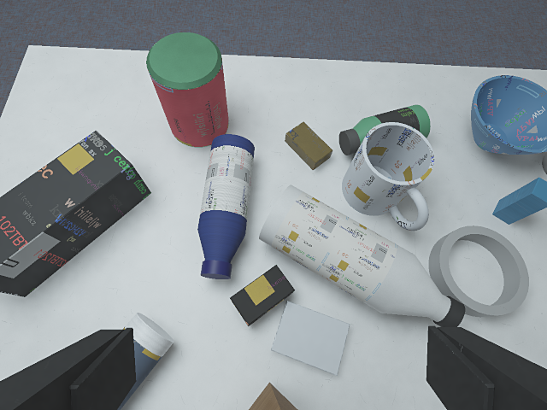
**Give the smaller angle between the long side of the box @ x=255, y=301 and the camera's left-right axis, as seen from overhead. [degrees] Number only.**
36

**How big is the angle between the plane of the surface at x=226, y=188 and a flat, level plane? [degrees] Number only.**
5

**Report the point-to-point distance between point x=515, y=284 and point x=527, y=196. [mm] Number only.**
94

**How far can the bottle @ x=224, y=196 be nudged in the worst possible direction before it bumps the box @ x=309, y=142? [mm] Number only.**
47

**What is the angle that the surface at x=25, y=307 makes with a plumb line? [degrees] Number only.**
90

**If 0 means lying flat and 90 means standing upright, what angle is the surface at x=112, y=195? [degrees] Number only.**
90

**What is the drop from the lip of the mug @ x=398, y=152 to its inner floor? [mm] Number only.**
81

